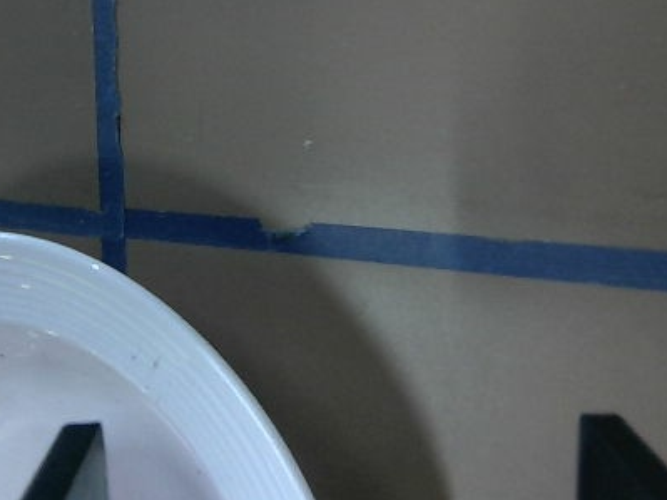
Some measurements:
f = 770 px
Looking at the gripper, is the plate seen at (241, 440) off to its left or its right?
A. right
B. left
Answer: B
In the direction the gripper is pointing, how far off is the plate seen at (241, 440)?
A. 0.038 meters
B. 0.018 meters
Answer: A
